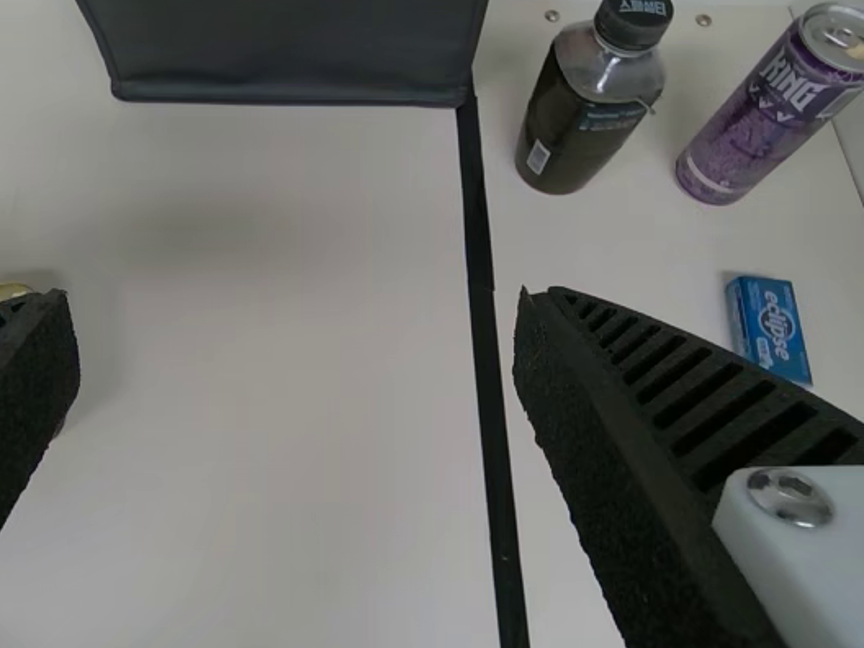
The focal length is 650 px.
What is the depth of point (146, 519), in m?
0.404
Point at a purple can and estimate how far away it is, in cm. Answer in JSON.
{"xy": [774, 105], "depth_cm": 40.9}
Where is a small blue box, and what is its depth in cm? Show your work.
Position in the image: (768, 331)
Opposite edges: (734, 338), (801, 324)
Size in the image = sqrt((801 - 734)^2 + (338 - 324)^2) = 68 px
True size: about 4.6 cm
Depth = focal length * true size / size in the image = 650 * 4.6 / 68 = 44.0 cm
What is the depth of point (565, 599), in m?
0.388
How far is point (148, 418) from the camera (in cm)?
43.0
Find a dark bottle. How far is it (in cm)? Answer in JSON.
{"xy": [594, 94], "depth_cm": 39.9}
